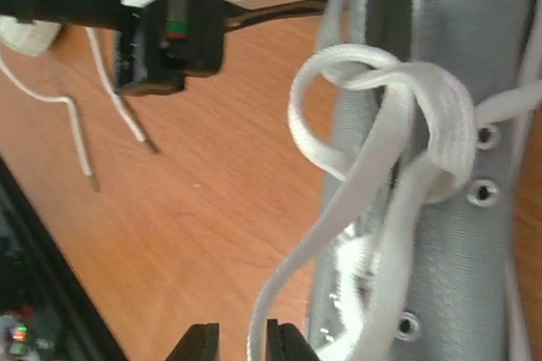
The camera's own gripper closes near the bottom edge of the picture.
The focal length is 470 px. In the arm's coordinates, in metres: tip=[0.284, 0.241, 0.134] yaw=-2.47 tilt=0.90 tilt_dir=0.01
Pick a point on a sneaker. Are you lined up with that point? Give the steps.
Sneaker: pixel (418, 332)
Going straight down, the gripper lands at: (417, 295)
Offset right in the image ≈ -0.001 m
Offset up in the image ≈ -0.012 m
Image right, in the arm's axes = (cos(yaw), sin(yaw)) = (cos(-2.47), sin(-2.47)) = (-0.783, -0.622)
Image up, in the arm's axes = (-sin(yaw), cos(yaw)) = (0.622, -0.783)
Move = offset right × image right + offset up × image up = -0.001 × (-0.783, -0.622) + (-0.012) × (0.622, -0.783) = (-0.007, 0.010) m
Goal = tip + move = (0.284, 0.241) + (-0.007, 0.010) = (0.277, 0.251) m
Length of the move = √((-0.007)² + 0.010²) = 0.012 m
Lined up (within 0.02 m)? 0.012 < 0.02, so yes
